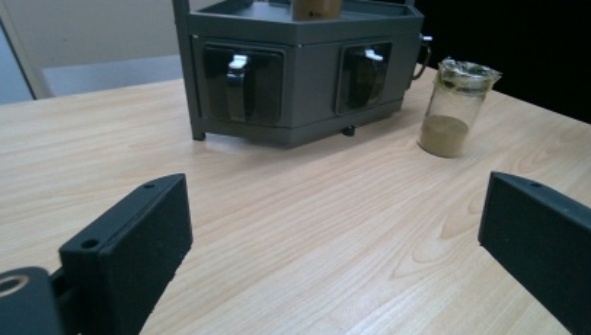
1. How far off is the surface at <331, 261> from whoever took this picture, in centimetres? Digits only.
30.8
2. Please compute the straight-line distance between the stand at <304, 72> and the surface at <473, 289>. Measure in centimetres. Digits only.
31.0
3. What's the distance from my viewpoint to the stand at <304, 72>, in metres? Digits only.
0.416
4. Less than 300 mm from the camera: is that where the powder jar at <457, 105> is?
no
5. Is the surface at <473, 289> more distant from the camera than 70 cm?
no
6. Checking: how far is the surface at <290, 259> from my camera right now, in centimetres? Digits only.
30.6
